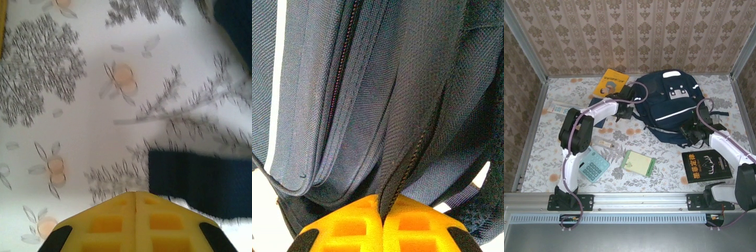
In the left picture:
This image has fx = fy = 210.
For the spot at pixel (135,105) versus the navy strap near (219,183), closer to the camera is the navy strap near (219,183).
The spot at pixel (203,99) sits 10.2 cm from the camera.
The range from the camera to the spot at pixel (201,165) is 9.0 cm.
